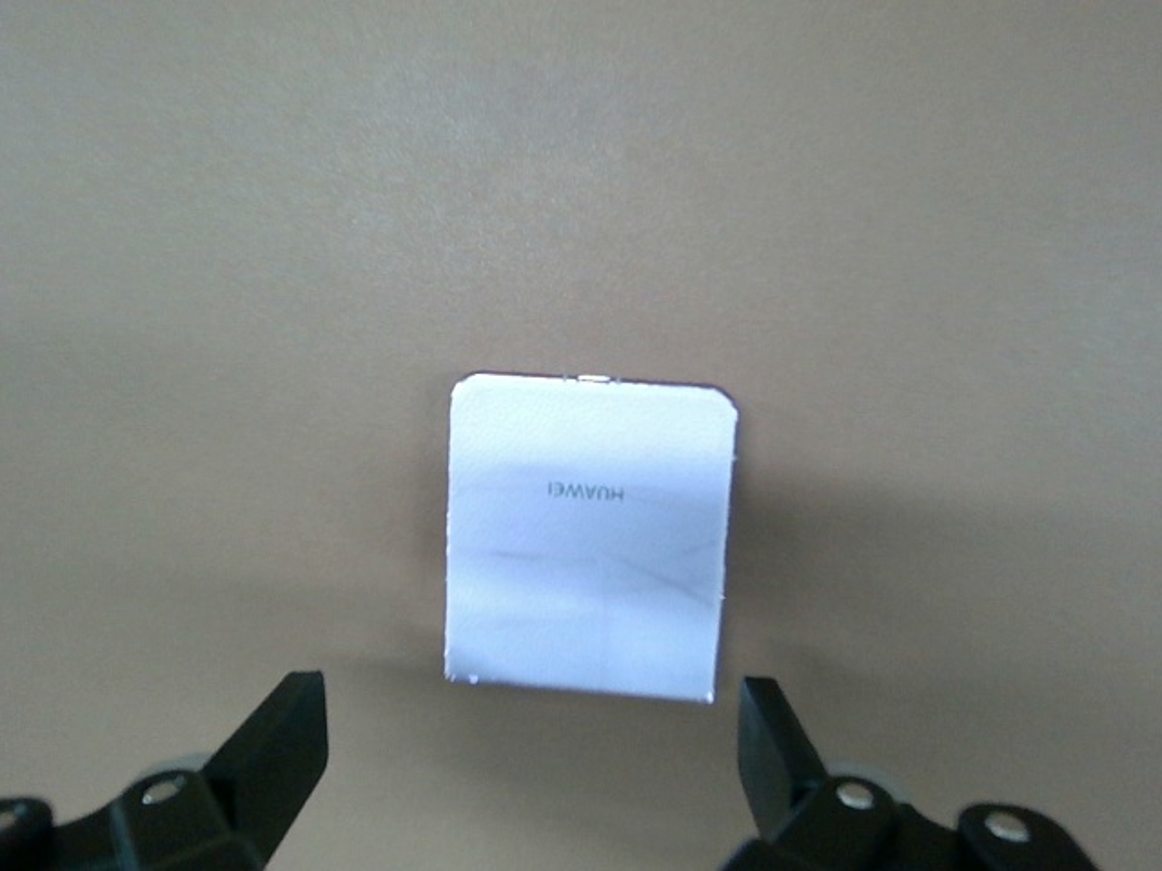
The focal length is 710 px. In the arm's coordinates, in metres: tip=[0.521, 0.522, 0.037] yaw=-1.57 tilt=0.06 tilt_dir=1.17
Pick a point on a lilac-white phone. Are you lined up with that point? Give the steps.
Lilac-white phone: at (587, 534)
Going straight down, the gripper lands at: (550, 649)
Offset right in the picture ~ 0.010 m
Offset up in the picture ~ 0.033 m
Picture right, in the arm's axes = (cos(yaw), sin(yaw)) = (cos(-1.57), sin(-1.57)) = (0.001, -1.000)
Picture up, in the arm's axes = (-sin(yaw), cos(yaw)) = (1.000, 0.001)
Move = offset right * picture right + offset up * picture up = 0.010 * (0.001, -1.000) + 0.033 * (1.000, 0.001) = (0.033, -0.010) m
Goal = tip + move = (0.521, 0.522) + (0.033, -0.010) = (0.554, 0.512) m
Length of the move = sqrt(0.033**2 + (-0.010)**2) = 0.034 m
Lined up (within 0.02 m)? 0.034 >= 0.02, so no
